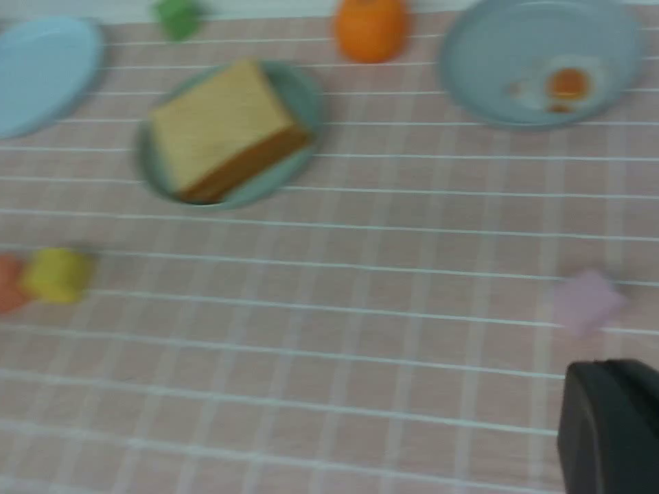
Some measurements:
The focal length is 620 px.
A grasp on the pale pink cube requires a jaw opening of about 5 cm.
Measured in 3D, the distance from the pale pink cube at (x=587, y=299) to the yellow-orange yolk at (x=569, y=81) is 24 cm.
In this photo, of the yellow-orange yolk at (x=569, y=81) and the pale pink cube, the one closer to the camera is the pale pink cube.
